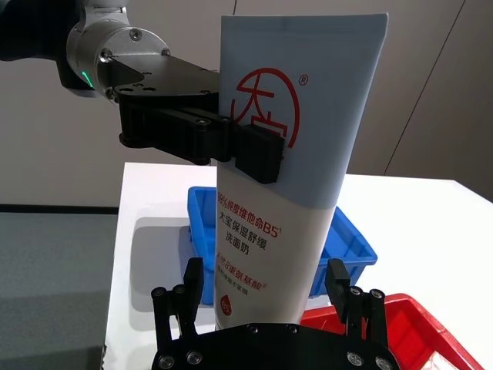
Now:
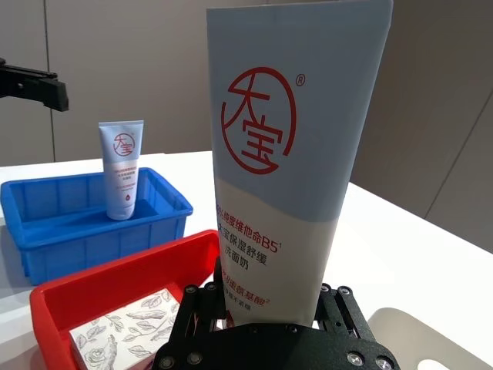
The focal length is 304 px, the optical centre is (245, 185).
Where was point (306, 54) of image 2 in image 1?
on the gripper
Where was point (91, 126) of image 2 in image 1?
hidden
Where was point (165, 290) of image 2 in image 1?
out of view
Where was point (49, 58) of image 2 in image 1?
hidden
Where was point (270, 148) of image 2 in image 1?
moved
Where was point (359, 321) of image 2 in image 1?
on the gripper
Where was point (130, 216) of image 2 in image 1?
hidden
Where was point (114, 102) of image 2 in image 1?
hidden
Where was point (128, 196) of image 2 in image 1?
hidden
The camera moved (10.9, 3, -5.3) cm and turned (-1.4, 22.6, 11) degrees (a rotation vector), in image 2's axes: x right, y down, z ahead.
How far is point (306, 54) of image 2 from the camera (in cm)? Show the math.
In image 1: it moves with the camera, so can't triangulate
Depth ≈ 8.3 cm
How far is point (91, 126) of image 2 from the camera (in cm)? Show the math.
In image 1: hidden, so can't triangulate
Depth ≈ 133.4 cm
